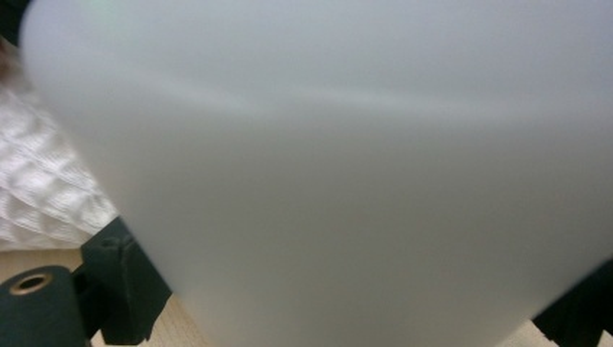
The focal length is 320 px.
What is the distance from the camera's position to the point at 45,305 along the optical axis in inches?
2.55

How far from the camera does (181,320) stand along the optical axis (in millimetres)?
106

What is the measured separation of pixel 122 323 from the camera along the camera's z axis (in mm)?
84

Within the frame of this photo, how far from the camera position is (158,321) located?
104 mm
